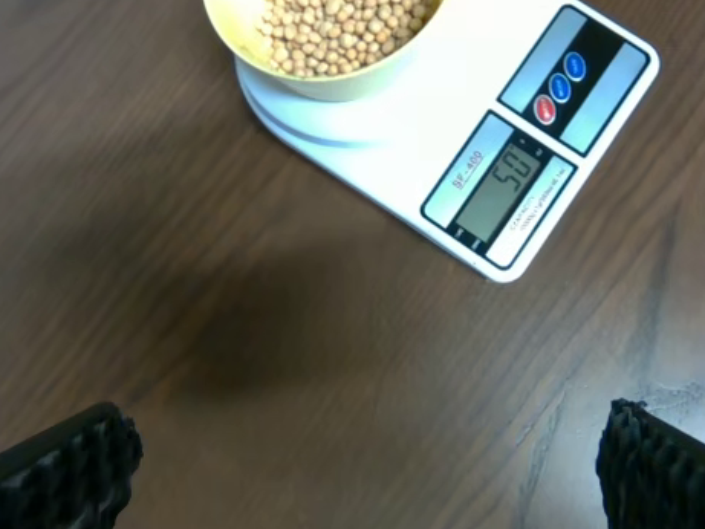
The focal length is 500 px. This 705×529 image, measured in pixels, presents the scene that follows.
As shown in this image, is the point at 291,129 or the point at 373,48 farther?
the point at 291,129

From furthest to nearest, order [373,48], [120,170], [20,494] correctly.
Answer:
[120,170] → [373,48] → [20,494]

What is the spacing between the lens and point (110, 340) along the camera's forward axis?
297mm

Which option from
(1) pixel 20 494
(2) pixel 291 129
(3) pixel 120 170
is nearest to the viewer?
(1) pixel 20 494

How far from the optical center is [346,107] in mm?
257

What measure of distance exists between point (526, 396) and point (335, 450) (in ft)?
0.337

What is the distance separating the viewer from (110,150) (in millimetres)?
321

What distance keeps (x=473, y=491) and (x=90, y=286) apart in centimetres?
24.8

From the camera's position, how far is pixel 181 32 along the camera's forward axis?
1.074ft

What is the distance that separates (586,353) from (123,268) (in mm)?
267

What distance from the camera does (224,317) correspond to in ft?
0.940

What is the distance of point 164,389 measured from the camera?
28.5cm

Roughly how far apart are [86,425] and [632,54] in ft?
0.956

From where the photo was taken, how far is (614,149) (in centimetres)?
26.2

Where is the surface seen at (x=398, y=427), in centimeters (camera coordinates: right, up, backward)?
(2.4, -8.5, -25.8)

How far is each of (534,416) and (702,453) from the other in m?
0.184

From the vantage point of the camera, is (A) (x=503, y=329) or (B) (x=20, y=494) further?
(A) (x=503, y=329)

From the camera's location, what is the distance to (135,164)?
31.6 centimetres

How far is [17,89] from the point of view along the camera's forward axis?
1.126 feet

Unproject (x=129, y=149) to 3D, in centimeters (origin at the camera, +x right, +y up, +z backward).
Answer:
(-14.1, 7.3, -31.8)

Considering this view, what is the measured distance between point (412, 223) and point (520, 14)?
0.129 metres

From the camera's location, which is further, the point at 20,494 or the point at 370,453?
the point at 370,453

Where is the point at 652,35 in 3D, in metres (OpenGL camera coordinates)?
(0.169, 0.129, -0.270)
